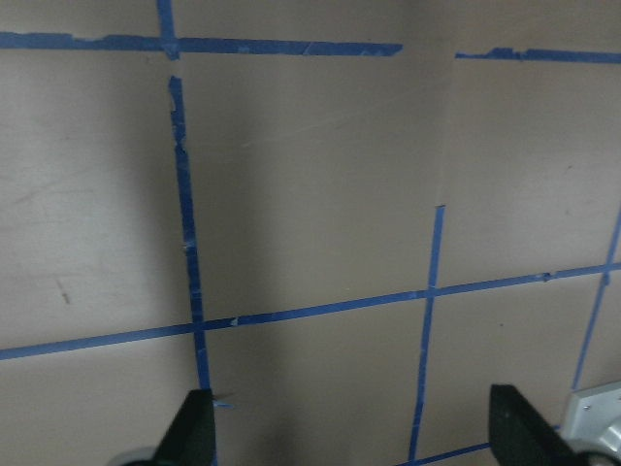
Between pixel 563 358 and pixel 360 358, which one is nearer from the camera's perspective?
pixel 360 358

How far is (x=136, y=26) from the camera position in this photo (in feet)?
1.163

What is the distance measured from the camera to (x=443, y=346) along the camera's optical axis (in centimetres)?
50.3

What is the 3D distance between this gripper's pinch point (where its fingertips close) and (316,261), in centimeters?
28.5

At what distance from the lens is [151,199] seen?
396 millimetres

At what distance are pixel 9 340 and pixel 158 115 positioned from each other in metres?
0.249

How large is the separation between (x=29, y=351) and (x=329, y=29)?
39.7 centimetres

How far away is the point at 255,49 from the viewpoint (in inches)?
14.75

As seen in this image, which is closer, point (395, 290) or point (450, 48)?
point (450, 48)

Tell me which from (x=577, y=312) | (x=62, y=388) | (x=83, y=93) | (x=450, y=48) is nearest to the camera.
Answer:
(x=83, y=93)

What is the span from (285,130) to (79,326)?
0.263 metres

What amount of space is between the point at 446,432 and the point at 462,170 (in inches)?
12.49

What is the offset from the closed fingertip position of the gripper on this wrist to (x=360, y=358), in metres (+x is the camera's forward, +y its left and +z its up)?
(0.326, -0.039, -0.076)

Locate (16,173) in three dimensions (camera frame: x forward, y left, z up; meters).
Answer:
(0.370, 0.245, 0.051)

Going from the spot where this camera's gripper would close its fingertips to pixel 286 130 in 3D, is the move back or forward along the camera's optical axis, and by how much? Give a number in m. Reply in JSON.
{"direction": "forward", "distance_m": 0.240}

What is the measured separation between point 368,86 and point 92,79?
0.230 m

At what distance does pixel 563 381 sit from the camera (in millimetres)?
551

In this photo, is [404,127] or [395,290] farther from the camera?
[395,290]

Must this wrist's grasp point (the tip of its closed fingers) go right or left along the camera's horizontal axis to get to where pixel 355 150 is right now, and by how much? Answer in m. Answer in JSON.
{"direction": "right", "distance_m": 0.027}

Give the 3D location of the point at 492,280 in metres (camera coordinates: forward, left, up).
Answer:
(0.490, -0.195, -0.049)

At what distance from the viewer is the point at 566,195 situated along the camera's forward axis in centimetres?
47.6

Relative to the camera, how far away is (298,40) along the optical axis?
14.97 inches

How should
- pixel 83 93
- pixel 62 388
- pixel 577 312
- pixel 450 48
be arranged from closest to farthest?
pixel 83 93, pixel 450 48, pixel 62 388, pixel 577 312

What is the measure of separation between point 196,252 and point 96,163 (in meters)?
0.113

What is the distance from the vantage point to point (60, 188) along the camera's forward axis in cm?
38.0

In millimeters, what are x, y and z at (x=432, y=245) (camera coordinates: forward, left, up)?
(462, -122, -11)

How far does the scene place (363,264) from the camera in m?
0.454
